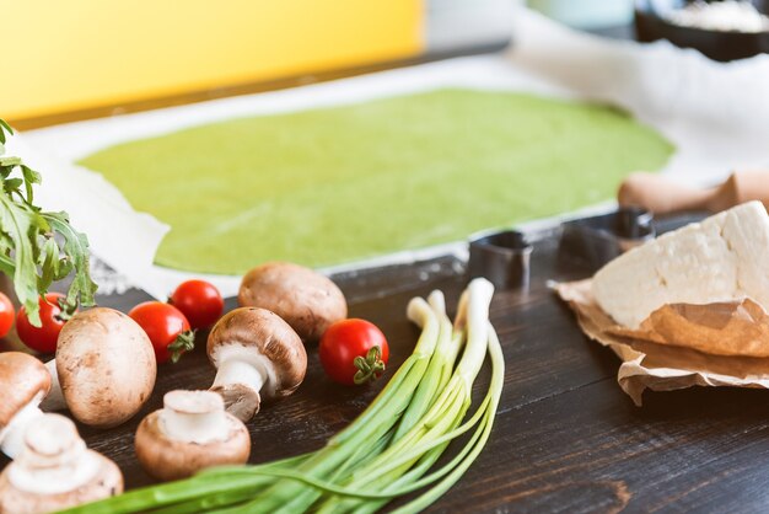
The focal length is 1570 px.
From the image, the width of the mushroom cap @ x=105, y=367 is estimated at 4.7 centimetres.
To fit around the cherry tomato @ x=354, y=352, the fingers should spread 3.0 centimetres.
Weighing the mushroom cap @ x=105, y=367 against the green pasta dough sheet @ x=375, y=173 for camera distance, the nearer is the mushroom cap.
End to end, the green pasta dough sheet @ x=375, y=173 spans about 38.0 centimetres.
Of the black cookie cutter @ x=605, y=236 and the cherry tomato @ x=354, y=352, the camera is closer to the cherry tomato.
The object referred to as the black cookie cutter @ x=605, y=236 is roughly 5.1 centimetres long.
